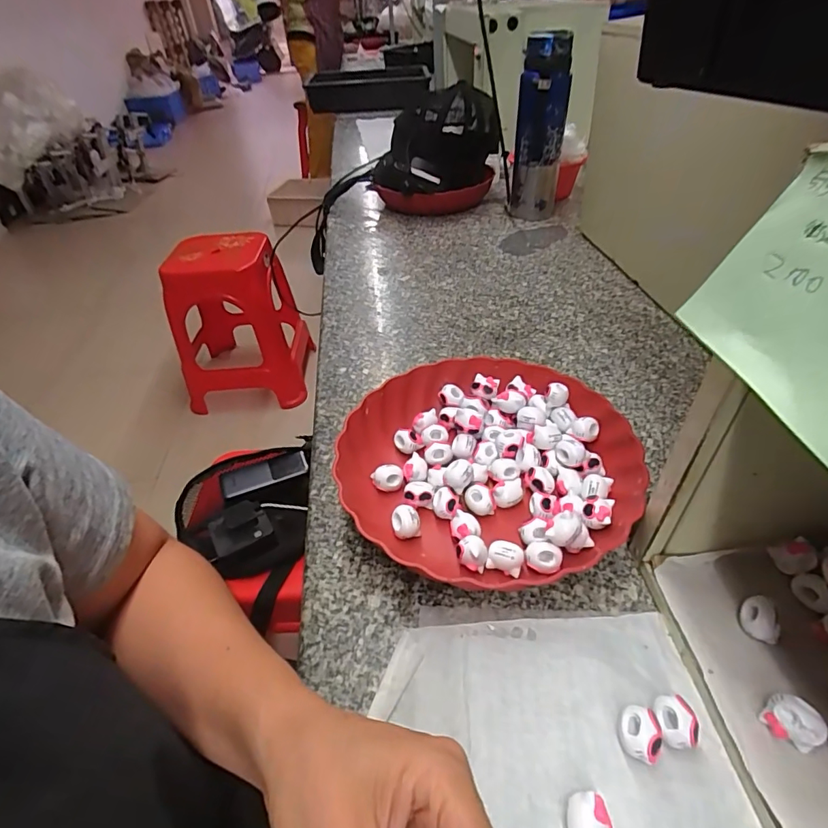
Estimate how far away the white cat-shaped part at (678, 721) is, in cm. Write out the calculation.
Opposite edges: (668, 695), (687, 748)
Physical span ≈ 3.2 cm
Apparent span = √((687 − 668)² + (748 − 695)²) = 56 px
Focal length ≈ 480 px
Distance from the camera = focal length × physical span / apparent span = 480 × 3.2 / 56 = 27.4 cm
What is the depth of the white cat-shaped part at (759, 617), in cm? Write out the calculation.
Opposite edges: (760, 595), (760, 642)
Physical span ≈ 2.9 cm
Apparent span = 642 − 595 = 47 px
Distance from the camera = focal length × physical span / apparent span = 480 × 2.9 / 47 = 29.6 cm
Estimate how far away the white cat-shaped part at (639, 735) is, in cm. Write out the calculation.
Opposite edges: (639, 705), (639, 761)
Physical span ≈ 3.1 cm
Apparent span = 761 − 705 = 56 px
Distance from the camera = focal length × physical span / apparent span = 480 × 3.1 / 56 = 26.6 cm
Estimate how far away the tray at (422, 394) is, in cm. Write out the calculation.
Opposite edges: (333, 473), (648, 473)
Physical span ≈ 27.0 cm
Apparent span = 648 − 333 = 315 px
Distance from the camera = focal length × physical span / apparent span = 480 × 27.0 / 315 = 41.1 cm
